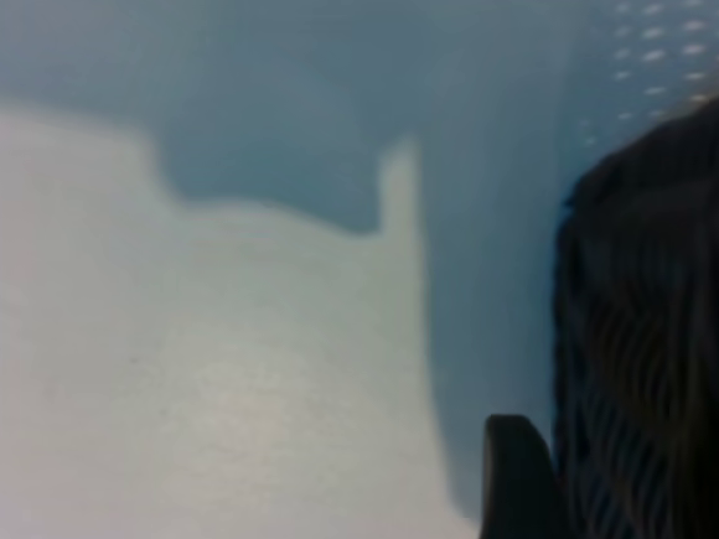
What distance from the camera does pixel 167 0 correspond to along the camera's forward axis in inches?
5.29

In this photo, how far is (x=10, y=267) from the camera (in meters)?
0.145

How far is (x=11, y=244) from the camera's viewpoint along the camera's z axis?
14.4cm

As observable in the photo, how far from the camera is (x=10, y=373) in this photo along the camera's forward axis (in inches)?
6.00
